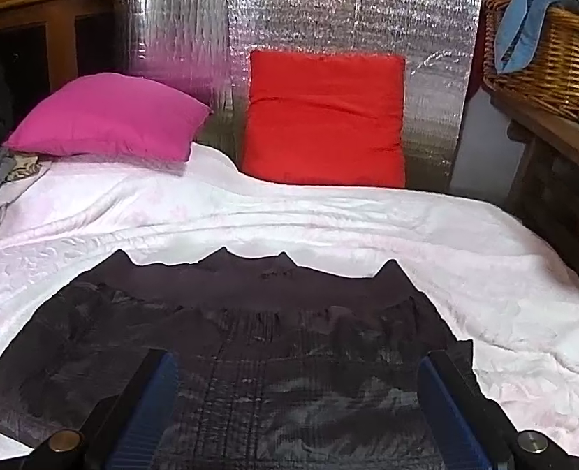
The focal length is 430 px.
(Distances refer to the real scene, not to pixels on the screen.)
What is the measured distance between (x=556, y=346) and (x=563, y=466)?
1.754 ft

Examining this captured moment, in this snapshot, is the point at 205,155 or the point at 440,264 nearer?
the point at 440,264

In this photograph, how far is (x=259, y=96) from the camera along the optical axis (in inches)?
41.00

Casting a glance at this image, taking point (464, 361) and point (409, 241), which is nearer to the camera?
point (464, 361)

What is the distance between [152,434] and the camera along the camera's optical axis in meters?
0.095

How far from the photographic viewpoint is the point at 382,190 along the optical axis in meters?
0.922

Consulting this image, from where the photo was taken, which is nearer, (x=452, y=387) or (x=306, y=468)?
(x=452, y=387)

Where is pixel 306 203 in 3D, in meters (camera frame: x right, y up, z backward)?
(0.032, 0.060, -0.823)

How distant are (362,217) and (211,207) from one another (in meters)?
0.281

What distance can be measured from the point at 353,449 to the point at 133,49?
1140 millimetres

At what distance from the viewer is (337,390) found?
359mm

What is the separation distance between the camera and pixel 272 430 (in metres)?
0.327

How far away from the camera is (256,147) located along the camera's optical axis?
3.232 ft

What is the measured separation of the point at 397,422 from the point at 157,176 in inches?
24.40

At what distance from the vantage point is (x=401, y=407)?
14.01 inches

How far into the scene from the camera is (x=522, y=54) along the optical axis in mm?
668

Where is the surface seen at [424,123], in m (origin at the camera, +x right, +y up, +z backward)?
(0.373, 0.307, -1.118)
